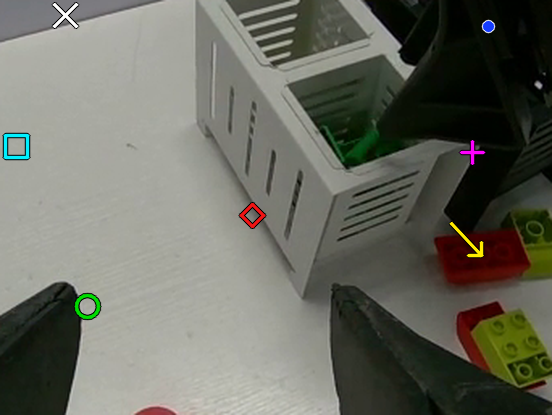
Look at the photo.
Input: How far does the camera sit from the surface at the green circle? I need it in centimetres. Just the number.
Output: 44.5
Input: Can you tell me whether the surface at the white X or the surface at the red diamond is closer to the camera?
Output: surface at the red diamond
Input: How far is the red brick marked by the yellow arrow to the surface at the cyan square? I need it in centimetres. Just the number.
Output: 38.1
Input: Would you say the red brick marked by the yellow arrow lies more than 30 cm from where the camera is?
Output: Yes
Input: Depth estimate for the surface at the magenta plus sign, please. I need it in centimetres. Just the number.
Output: 40.5
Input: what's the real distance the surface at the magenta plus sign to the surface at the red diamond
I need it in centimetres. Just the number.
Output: 17.5
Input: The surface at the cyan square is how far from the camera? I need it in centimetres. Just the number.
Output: 51.9
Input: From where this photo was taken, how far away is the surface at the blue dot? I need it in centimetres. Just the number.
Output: 27.8
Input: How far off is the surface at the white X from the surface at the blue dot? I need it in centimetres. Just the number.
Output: 44.4
